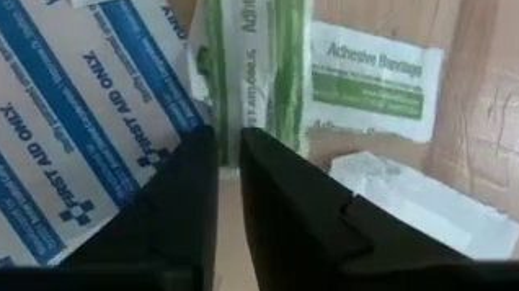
**Given that the smaller green-lettered packet seen at 372,80 won't move, must the green-printed bandage packet seen at 252,12 go left or right to reach it?
A) left
B) right**
B)

**Vertical direction only, in the image: which way is the smaller green-lettered packet seen at 372,80 from the green-printed bandage packet seen at 252,12, up or down?
A) up
B) down**
B)

**Is the smaller green-lettered packet seen at 372,80 narrow enough for the jaws at an opening of 40 mm?
A) Yes
B) No**
A)

